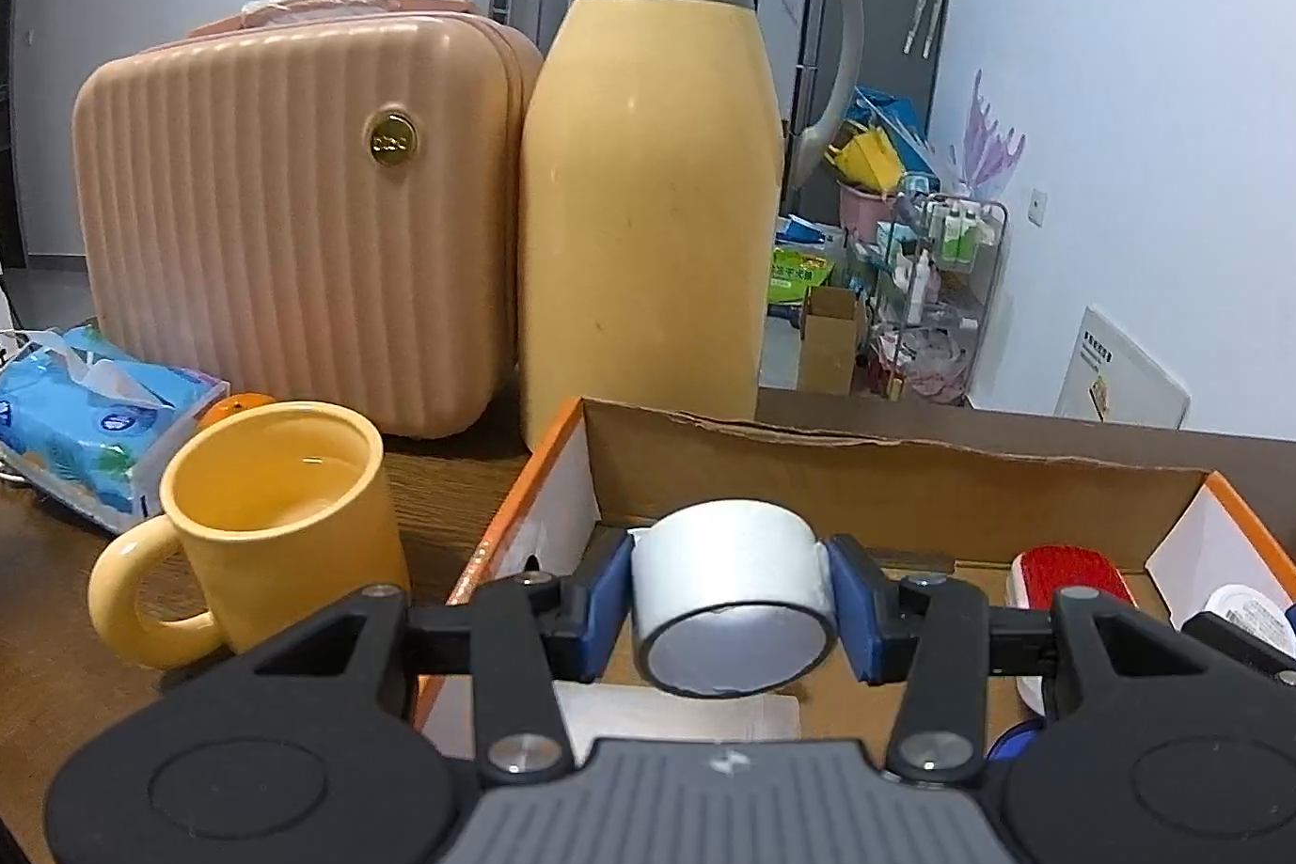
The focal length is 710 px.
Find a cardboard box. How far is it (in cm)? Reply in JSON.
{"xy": [831, 327], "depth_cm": 201.6}
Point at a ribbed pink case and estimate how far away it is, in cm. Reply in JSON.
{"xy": [257, 250], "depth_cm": 30.7}
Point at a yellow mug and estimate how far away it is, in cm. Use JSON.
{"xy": [277, 496], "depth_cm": 25.9}
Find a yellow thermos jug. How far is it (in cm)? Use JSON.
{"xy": [654, 132], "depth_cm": 30.1}
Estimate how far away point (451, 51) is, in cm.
27.8
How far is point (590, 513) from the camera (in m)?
0.32
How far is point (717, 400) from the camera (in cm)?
37.1
